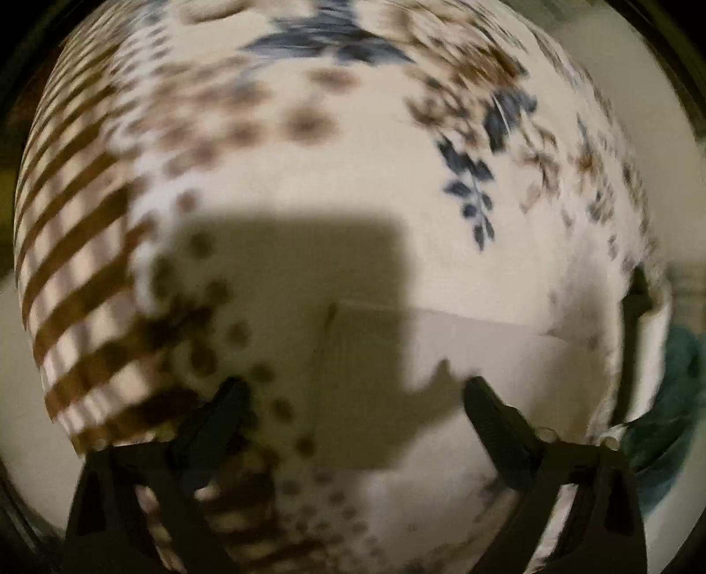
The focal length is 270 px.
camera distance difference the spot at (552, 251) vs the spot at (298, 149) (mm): 67
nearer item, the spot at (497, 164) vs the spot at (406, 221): spot at (406, 221)
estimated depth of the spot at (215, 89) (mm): 79
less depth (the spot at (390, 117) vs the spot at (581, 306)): spot at (390, 117)
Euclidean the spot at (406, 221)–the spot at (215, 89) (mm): 106
